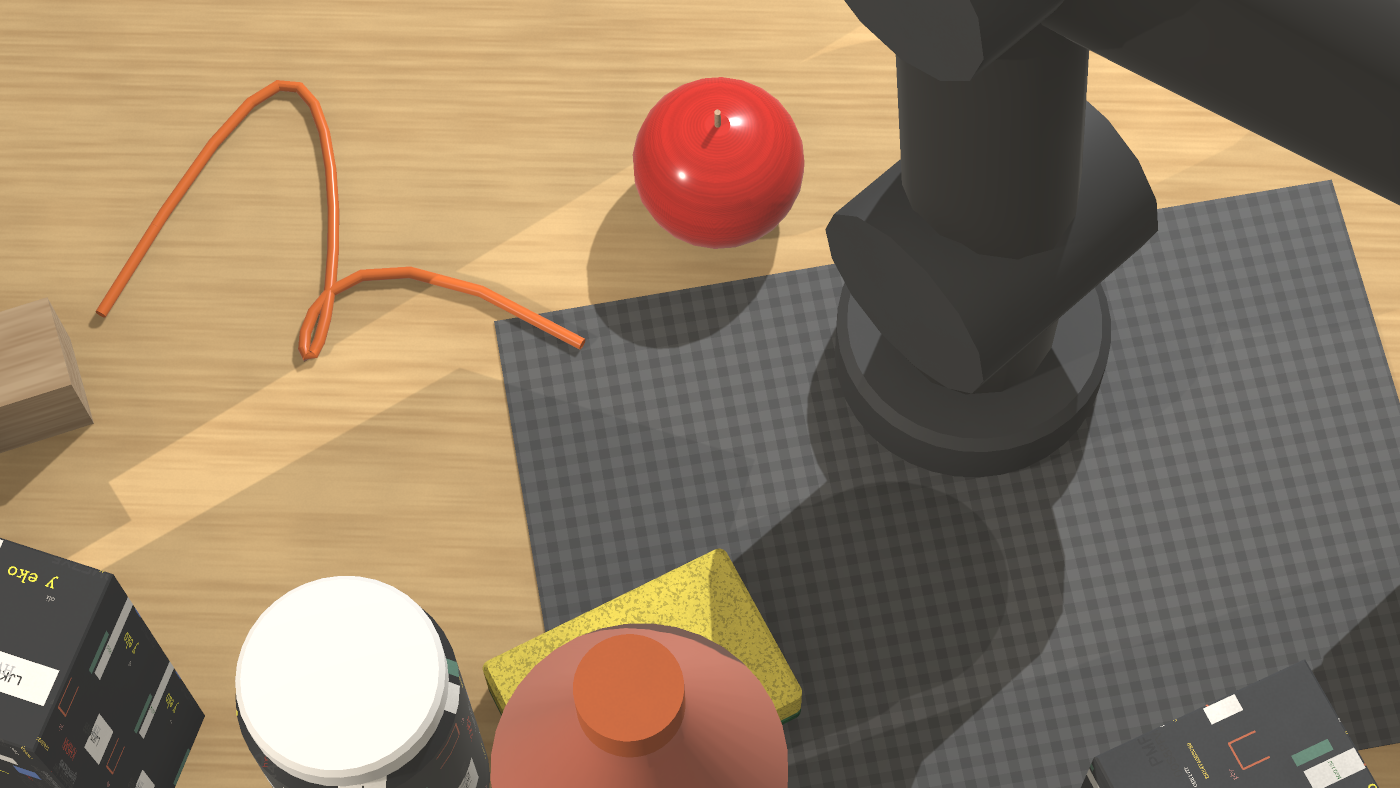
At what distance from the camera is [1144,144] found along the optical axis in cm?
114.5

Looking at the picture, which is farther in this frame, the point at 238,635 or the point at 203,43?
the point at 203,43

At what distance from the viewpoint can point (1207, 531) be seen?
1075mm

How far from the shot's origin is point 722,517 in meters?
1.081

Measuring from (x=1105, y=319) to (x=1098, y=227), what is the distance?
0.354 ft

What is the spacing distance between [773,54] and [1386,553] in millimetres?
330

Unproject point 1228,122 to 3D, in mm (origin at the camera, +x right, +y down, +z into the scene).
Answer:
(223, -115, 1148)

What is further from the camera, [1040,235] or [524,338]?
[524,338]

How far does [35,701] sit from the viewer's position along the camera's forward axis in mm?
883

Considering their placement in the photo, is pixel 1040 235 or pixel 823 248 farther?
pixel 823 248

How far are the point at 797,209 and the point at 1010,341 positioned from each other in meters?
0.187

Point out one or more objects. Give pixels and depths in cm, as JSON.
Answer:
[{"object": "jar", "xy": [356, 693], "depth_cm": 90.5}]

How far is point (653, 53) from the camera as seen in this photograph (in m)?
1.166

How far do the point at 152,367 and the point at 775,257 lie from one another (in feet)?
0.851

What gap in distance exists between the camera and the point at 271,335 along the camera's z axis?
111.6 cm

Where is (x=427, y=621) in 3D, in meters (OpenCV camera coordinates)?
(-0.092, 0.077, 0.916)

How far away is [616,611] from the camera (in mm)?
1037

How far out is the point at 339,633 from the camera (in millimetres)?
914
